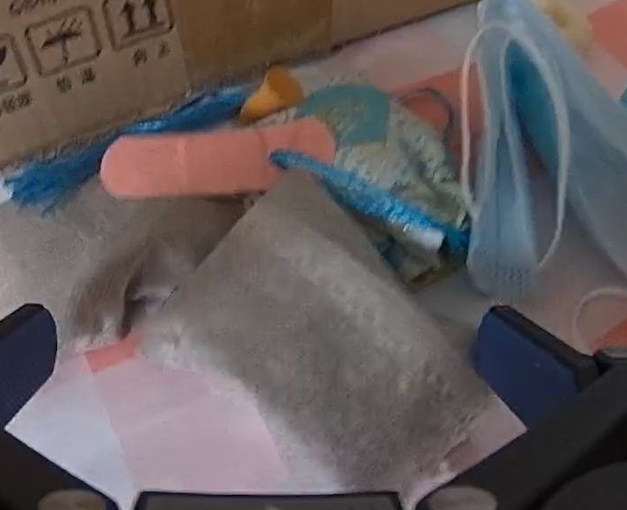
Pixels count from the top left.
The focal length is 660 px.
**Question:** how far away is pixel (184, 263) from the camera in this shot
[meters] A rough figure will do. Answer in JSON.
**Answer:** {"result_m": 0.17}

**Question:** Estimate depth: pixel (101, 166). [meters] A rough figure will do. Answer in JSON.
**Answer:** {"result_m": 0.18}

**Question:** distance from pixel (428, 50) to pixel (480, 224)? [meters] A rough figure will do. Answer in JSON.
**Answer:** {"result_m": 0.10}

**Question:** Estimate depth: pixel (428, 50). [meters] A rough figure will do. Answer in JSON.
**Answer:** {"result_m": 0.24}

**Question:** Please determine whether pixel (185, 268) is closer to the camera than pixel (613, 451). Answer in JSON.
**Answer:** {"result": false}

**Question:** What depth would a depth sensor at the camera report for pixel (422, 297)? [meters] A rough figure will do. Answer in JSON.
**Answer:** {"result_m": 0.18}

